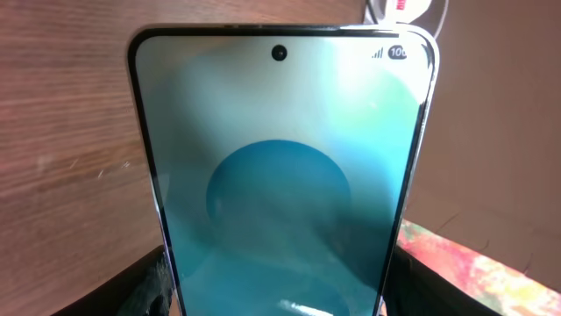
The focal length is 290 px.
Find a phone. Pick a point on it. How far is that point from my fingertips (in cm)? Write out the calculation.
Where the fingertips would meet: pixel (278, 259), depth ≈ 9.5 cm
Phone: pixel (283, 108), depth ≈ 6.5 cm
Ahead = object depth - fingertip depth = 6.5 - 9.5 = -3.0 cm
Right of the fingertips ≈ 0.2 cm
Down from the fingertips ≈ -4.5 cm
Straight-line distance = √(ahead² + right² + down²) = √((-3.0)² + 0.2² + (-4.5)²) = 5.4 cm
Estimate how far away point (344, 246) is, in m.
0.08
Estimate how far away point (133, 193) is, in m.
0.17
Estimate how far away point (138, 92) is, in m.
0.06
